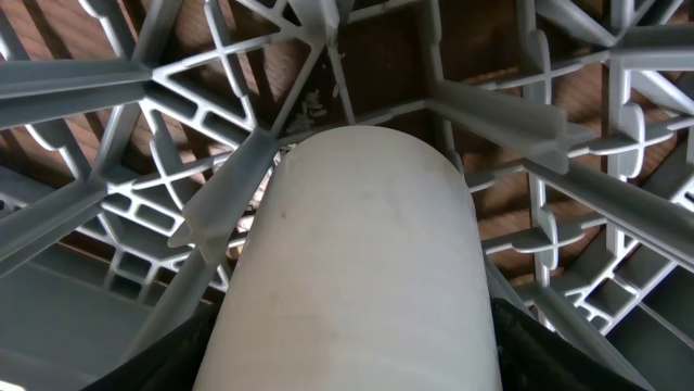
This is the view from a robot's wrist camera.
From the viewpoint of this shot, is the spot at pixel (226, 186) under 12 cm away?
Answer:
Yes.
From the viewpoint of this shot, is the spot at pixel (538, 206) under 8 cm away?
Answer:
No.
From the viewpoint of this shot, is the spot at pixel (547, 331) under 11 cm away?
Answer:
Yes.
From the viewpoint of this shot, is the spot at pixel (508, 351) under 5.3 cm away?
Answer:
No.
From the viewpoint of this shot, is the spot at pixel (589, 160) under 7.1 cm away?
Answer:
No.
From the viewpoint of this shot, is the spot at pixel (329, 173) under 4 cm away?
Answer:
No.
